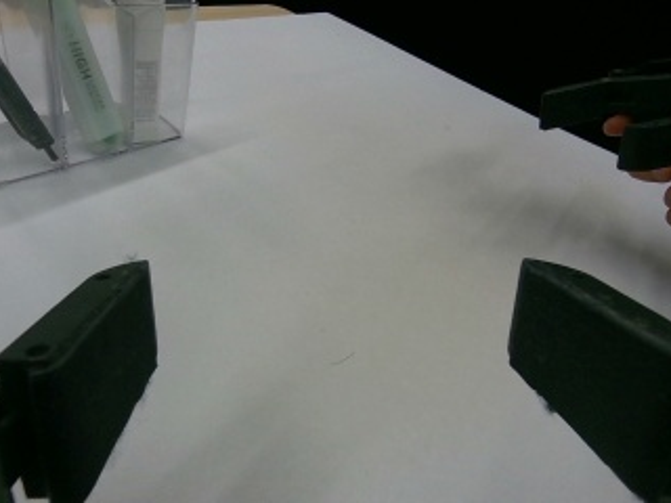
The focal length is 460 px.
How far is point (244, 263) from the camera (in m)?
0.24
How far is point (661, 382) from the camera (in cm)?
6.6
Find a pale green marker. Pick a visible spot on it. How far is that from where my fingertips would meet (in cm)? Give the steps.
Where the fingertips would meet: pixel (336, 282), depth ≈ 11.4 cm
Pale green marker: pixel (84, 72), depth ≈ 22.7 cm
Ahead = object depth − fingertip depth = 22.7 − 11.4 = 11.3 cm
Right of the fingertips ≈ -11.6 cm
Down from the fingertips ≈ -9.8 cm
Distance = √(ahead² + right² + down²) = √(11.3² + (-11.6)² + (-9.8)²) = 18.9 cm
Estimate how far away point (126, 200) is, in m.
0.25
